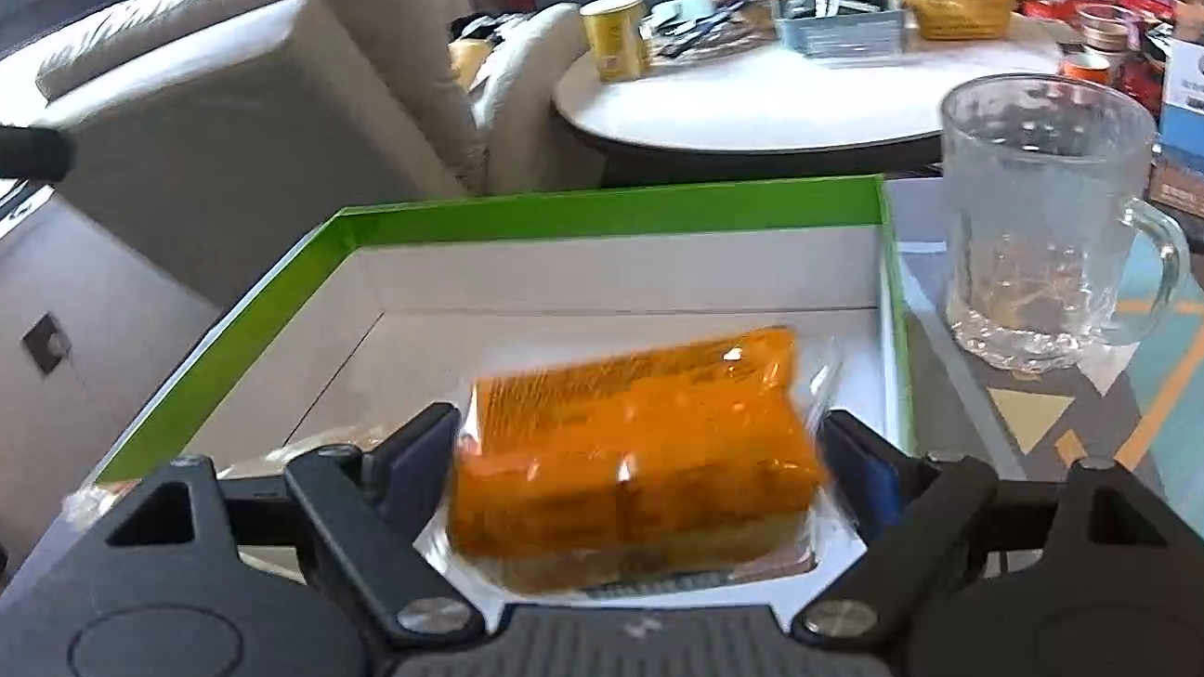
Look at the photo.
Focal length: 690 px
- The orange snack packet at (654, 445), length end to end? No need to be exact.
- 6 centimeters
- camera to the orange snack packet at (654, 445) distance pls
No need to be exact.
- 12 centimeters
